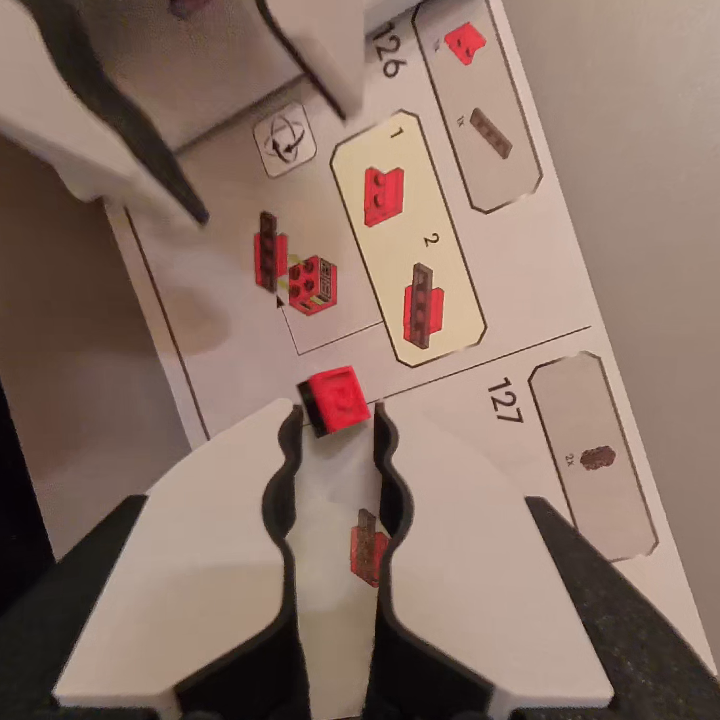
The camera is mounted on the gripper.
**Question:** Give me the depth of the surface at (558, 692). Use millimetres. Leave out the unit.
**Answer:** 59

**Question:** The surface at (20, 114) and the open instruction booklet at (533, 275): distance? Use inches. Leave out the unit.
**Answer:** 4.5

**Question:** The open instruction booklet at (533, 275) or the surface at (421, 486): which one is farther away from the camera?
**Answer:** open instruction booklet at (533, 275)

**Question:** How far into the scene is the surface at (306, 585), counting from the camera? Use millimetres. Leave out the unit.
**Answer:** 159

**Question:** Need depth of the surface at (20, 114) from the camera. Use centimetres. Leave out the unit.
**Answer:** 10.2

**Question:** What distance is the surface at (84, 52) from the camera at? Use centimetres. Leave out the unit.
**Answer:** 11.0

